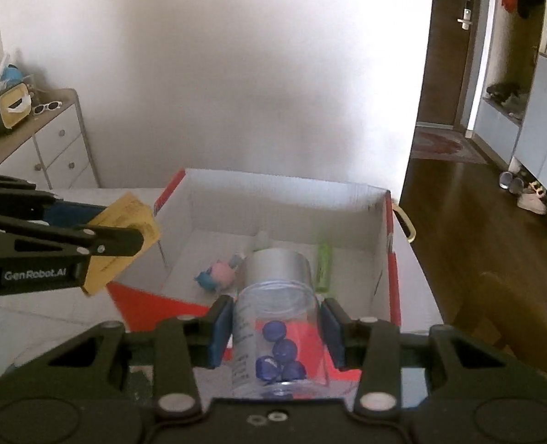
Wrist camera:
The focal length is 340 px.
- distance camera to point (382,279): 342 mm
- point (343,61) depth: 1045 mm
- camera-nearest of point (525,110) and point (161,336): point (161,336)
